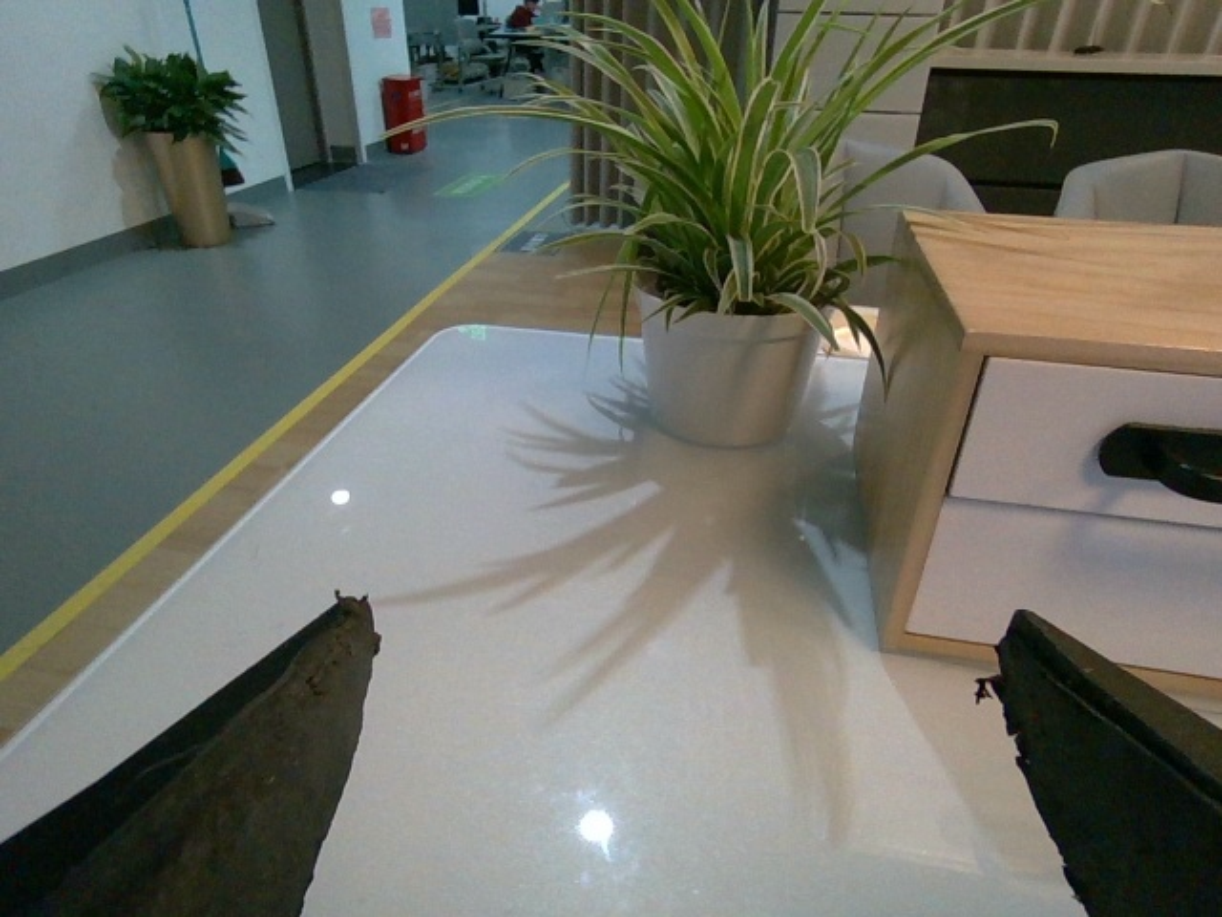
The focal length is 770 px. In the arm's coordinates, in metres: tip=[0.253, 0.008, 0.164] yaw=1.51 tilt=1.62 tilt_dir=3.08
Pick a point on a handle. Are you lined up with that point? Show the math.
Handle: pixel (1165, 461)
Going straight down, the gripper lands: below the image
Gap right in the image ≈ 0.244 m
Gap up in the image ≈ 0.224 m
Image right, in the arm's axes = (cos(yaw), sin(yaw)) = (cos(1.51), sin(1.51)) = (0.061, 0.998)
Image up, in the arm's axes = (-sin(yaw), cos(yaw)) = (-0.998, 0.061)
Move = gap right × image right + gap up × image up = 0.244 × (0.061, 0.998) + 0.224 × (-0.998, 0.061) = (-0.209, 0.257) m
Target = tip + move = (0.253, 0.008) + (-0.209, 0.257) = (0.044, 0.265) m
Distance to move = √((-0.209)² + 0.257²) = 0.331 m
Lined up (within 0.02 m)? 0.331 ≥ 0.02, so no
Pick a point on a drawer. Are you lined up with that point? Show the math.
Drawer: pixel (1041, 430)
Going straight down, the gripper lands: below the image
Gap right in the image ≈ 0.199 m
Gap up in the image ≈ 0.250 m
Image right, in the arm's axes = (cos(yaw), sin(yaw)) = (cos(1.51), sin(1.51)) = (0.061, 0.998)
Image up, in the arm's axes = (-sin(yaw), cos(yaw)) = (-0.998, 0.061)
Move = gap right × image right + gap up × image up = 0.199 × (0.061, 0.998) + 0.250 × (-0.998, 0.061) = (-0.237, 0.214) m
Target = tip + move = (0.253, 0.008) + (-0.237, 0.214) = (0.016, 0.222) m
Distance to move = √((-0.237)² + 0.214²) = 0.319 m
Lined up (within 0.02 m)? 0.319 ≥ 0.02, so no
